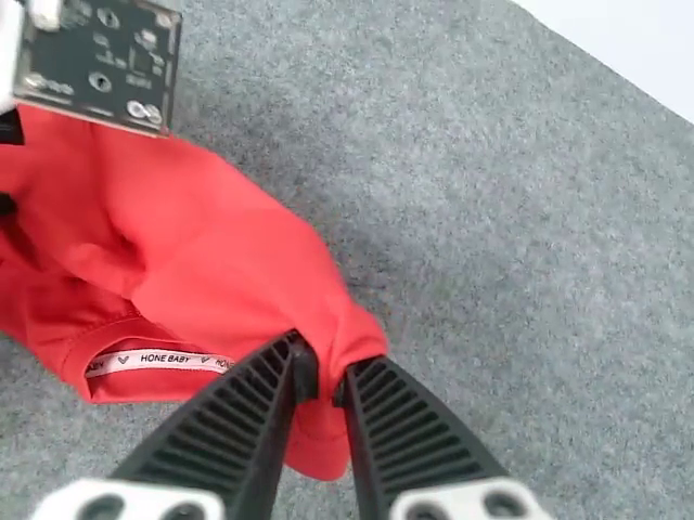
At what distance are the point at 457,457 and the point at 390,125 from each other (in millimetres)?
274

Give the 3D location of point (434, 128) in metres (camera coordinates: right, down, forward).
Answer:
(0.053, -0.092, 0.339)

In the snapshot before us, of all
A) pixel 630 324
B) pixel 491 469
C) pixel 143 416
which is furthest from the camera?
pixel 630 324

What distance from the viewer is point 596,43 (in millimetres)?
383

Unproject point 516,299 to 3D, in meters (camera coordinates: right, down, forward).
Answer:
(0.107, 0.026, 0.331)

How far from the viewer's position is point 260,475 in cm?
9.0

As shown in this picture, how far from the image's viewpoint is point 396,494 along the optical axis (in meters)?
0.080

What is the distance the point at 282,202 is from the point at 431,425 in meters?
0.223

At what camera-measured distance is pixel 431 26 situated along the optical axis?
0.355 metres

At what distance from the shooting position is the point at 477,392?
307mm

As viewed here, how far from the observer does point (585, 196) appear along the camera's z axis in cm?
36.3

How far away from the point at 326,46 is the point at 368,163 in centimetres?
8.5

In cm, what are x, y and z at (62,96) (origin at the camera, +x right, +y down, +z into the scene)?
(-7.4, -4.1, 12.3)

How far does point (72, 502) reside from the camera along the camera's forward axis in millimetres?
69

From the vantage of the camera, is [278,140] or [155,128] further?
[278,140]

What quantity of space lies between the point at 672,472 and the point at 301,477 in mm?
257

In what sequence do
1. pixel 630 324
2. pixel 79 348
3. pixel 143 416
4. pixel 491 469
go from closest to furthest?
pixel 491 469, pixel 79 348, pixel 143 416, pixel 630 324

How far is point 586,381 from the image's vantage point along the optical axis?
332 mm

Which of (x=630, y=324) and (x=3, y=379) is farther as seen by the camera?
(x=630, y=324)

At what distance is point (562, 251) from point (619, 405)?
0.112 meters

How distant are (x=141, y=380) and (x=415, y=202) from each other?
0.632ft

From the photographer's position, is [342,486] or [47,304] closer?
[47,304]

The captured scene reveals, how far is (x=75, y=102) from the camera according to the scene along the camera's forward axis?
0.125 m
